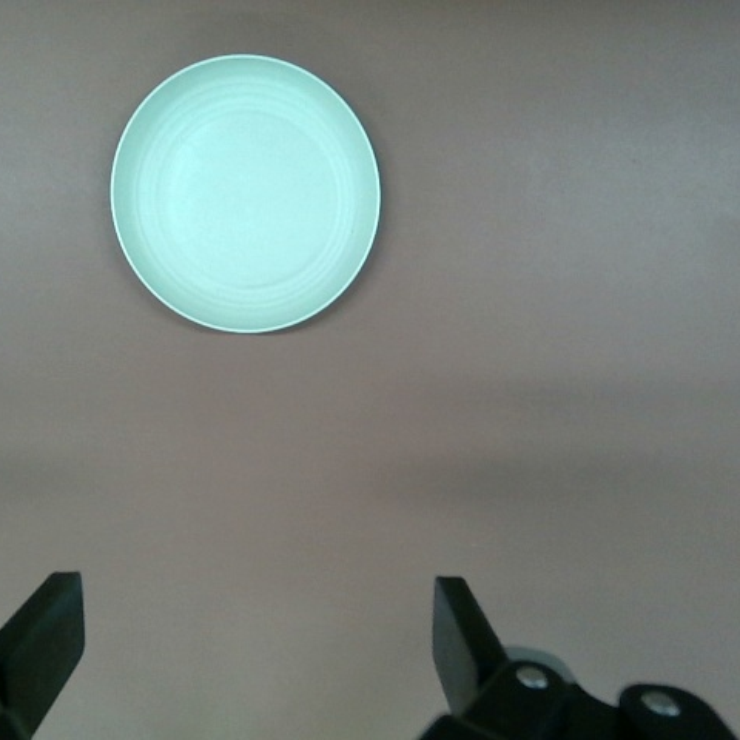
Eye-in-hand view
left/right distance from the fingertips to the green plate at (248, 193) 32 mm left
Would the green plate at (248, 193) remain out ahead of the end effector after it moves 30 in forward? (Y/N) N
